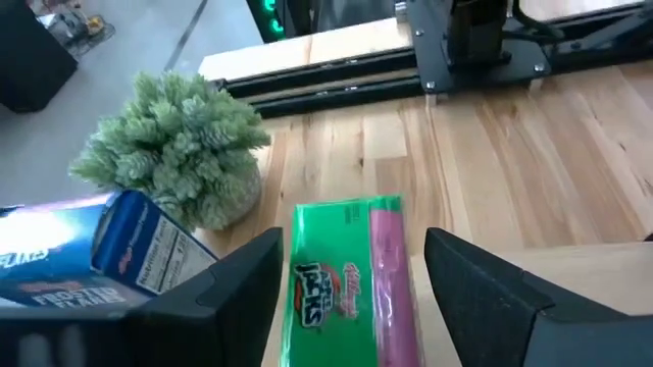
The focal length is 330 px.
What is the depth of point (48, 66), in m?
2.503
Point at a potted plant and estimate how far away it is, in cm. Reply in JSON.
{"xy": [174, 143], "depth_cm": 24.9}
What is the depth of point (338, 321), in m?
0.096
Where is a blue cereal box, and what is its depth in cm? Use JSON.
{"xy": [102, 259], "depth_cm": 13.3}
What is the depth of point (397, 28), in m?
0.469
